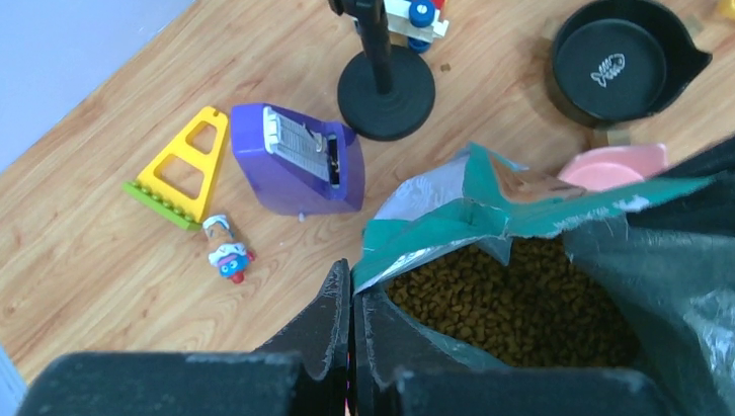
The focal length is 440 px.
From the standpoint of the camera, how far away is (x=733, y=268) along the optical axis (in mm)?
139

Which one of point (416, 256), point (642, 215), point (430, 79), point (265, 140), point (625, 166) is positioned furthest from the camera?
point (430, 79)

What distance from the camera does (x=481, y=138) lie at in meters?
0.486

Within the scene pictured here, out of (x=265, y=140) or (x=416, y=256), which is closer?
(x=416, y=256)

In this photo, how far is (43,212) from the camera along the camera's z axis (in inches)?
21.10

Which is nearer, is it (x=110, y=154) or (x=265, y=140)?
(x=265, y=140)

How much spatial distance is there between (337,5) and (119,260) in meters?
0.413

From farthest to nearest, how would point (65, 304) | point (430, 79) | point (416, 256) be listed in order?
1. point (65, 304)
2. point (430, 79)
3. point (416, 256)

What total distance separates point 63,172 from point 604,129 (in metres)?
0.631

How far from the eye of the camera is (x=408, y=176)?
49.1cm

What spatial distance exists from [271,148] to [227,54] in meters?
0.279

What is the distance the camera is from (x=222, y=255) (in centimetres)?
46.9

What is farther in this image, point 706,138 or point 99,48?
point 99,48

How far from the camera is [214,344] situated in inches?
19.58

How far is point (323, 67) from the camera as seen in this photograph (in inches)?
20.21

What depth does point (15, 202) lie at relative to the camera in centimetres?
54.1

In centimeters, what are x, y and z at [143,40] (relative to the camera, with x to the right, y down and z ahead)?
(-27.8, -20.7, 53.6)

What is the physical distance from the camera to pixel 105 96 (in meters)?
0.541

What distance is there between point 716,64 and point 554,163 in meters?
0.195

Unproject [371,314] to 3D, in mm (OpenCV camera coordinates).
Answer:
(1, 23, 96)

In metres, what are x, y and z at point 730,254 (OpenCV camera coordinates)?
(0.113, 0.015, 0.138)

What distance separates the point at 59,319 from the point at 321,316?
1.891 ft

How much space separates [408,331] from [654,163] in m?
0.423
